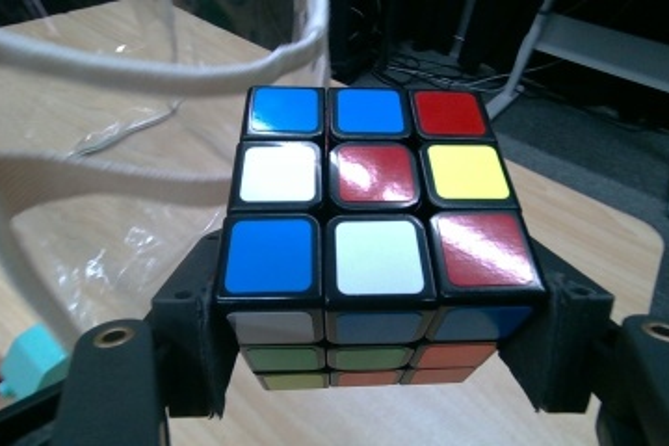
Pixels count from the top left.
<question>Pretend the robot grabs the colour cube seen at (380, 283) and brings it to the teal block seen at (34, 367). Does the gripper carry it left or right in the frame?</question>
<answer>Left</answer>
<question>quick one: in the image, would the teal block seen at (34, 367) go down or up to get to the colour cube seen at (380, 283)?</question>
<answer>Up</answer>
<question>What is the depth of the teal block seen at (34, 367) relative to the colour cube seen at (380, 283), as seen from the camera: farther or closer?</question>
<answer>Farther</answer>
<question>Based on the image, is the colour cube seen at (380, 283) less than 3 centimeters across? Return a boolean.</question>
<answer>False</answer>
